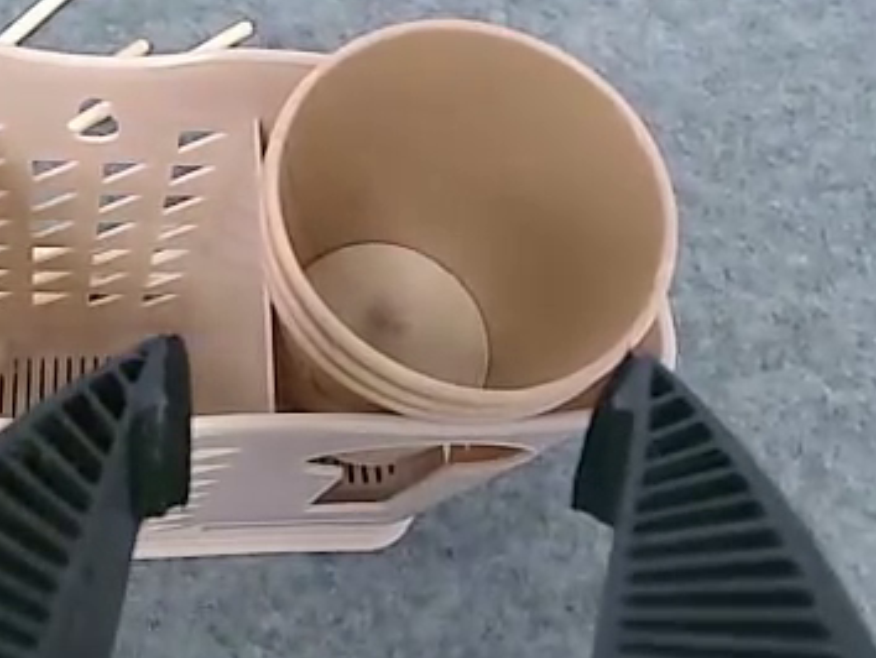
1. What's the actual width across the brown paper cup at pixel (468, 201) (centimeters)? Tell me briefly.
To fit around the brown paper cup at pixel (468, 201), the fingers should spread 7.1 centimeters.
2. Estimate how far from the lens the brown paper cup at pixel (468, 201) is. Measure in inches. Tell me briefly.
The depth of the brown paper cup at pixel (468, 201) is 9.8 inches.
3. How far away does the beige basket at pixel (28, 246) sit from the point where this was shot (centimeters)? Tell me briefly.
The beige basket at pixel (28, 246) lies at roughly 28.3 centimeters from the camera.
